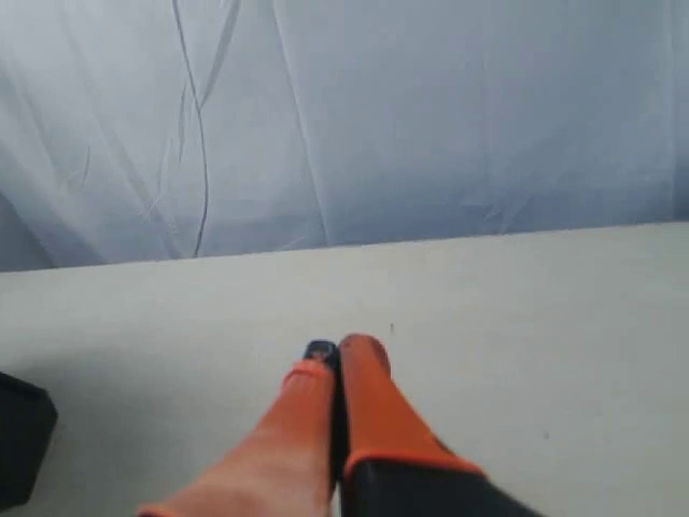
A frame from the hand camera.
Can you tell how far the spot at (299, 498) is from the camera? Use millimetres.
61 mm

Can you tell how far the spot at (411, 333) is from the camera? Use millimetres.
524 mm

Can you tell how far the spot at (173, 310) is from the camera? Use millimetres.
644 mm

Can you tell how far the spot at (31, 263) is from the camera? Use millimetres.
932 mm

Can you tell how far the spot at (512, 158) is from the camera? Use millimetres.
689 mm

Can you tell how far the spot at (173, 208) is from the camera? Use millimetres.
846 mm

